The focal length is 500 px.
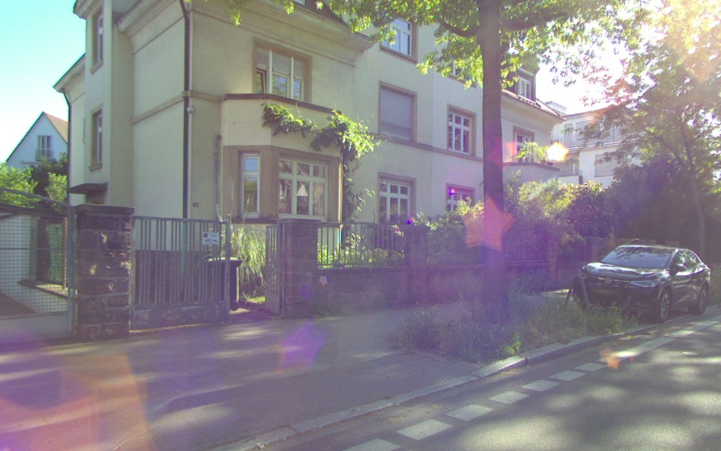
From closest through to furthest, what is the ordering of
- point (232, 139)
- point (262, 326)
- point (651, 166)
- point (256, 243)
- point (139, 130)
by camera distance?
point (262, 326) < point (256, 243) < point (232, 139) < point (139, 130) < point (651, 166)

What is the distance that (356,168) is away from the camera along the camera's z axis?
1720 centimetres

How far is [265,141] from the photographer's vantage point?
1340 cm

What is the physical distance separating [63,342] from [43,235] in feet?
13.0

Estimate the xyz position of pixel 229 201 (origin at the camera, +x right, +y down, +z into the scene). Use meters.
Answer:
(-3.47, -0.60, 13.26)

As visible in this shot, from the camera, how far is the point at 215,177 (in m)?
13.6

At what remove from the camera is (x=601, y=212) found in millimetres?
23427

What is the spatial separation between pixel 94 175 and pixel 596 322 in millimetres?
15905

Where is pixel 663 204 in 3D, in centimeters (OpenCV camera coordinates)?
(1565, -104, 2599)

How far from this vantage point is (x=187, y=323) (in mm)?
8200

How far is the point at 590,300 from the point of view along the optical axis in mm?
11213

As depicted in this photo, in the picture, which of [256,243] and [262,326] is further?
[256,243]

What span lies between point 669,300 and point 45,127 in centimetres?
5957

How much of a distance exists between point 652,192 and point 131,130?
80.5 feet

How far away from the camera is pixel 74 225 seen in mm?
6893

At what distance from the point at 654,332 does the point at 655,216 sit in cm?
1991

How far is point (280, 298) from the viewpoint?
368 inches

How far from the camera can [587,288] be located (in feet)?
36.4

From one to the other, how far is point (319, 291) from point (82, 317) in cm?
408

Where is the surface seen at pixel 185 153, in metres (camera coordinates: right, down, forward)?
(-4.59, -1.81, 13.23)

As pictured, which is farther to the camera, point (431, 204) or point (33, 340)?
point (431, 204)

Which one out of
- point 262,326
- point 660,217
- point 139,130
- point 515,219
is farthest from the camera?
point 660,217

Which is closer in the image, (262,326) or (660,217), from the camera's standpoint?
(262,326)
